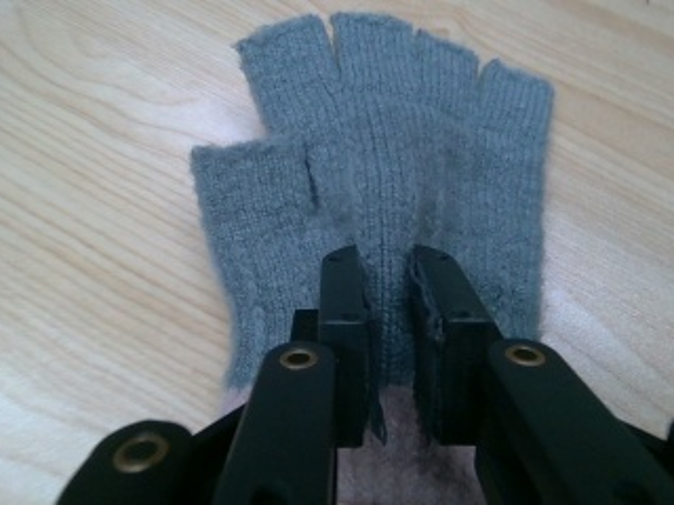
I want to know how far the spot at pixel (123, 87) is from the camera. 15.2 centimetres
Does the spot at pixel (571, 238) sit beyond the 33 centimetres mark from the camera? no
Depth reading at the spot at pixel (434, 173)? 11.7 centimetres
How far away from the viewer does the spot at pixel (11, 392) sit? 12.2 centimetres
